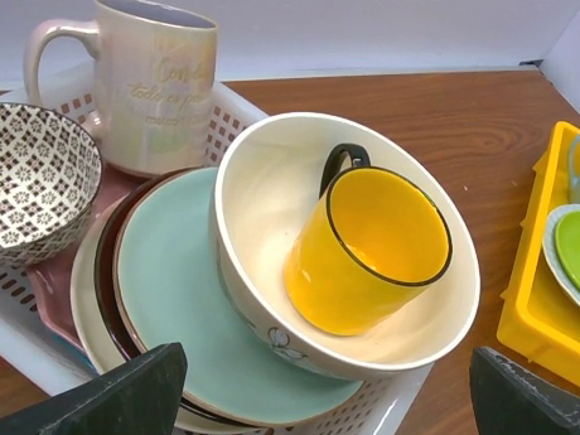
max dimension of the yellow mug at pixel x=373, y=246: 0.114m
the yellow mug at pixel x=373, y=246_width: 0.079m
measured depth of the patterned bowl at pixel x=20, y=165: 0.340m
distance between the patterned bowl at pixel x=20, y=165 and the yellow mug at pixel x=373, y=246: 0.255m
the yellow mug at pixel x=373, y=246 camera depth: 0.364m
